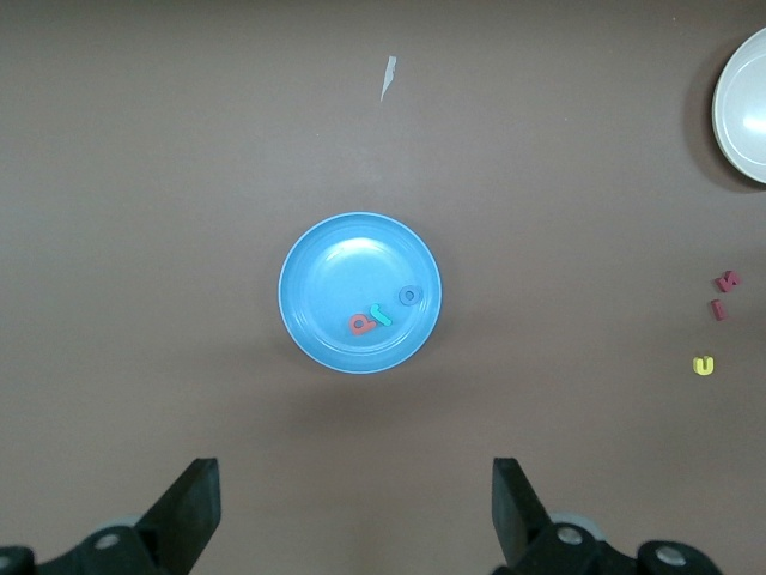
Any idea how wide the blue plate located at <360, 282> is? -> 19.7 cm.
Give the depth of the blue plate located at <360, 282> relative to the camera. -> 58.4 cm.
